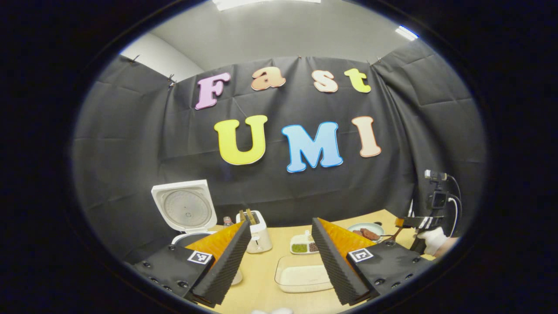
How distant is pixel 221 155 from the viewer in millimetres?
891

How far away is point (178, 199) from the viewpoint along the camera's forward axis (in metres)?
0.454

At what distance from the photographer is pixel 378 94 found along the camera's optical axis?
0.840 metres

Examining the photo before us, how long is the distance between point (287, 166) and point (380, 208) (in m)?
0.887

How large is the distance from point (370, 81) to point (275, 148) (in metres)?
1.087

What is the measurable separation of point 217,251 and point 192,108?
1.186 m

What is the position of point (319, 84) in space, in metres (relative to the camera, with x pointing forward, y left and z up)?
(0.898, -0.304, 0.651)

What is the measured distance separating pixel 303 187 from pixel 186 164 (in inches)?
34.39

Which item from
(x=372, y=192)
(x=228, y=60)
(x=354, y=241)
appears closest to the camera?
(x=354, y=241)

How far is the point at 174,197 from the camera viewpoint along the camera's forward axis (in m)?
0.441

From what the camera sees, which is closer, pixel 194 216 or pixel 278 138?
pixel 194 216

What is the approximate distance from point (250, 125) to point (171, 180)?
2.652ft

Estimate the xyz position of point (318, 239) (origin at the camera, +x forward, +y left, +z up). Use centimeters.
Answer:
(11.3, -3.8, -9.0)

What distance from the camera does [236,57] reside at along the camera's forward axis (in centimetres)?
177.1

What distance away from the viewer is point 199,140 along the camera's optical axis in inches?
35.04

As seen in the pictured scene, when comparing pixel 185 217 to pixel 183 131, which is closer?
pixel 185 217

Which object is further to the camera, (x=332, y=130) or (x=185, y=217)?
(x=332, y=130)

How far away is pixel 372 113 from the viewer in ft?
2.840

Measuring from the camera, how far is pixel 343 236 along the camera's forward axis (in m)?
0.095

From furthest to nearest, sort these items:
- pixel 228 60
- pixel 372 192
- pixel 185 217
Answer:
1. pixel 228 60
2. pixel 372 192
3. pixel 185 217

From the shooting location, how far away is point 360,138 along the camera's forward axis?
884 mm

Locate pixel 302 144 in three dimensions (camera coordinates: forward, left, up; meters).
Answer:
(0.897, -0.151, 0.111)

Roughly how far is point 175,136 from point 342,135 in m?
1.281
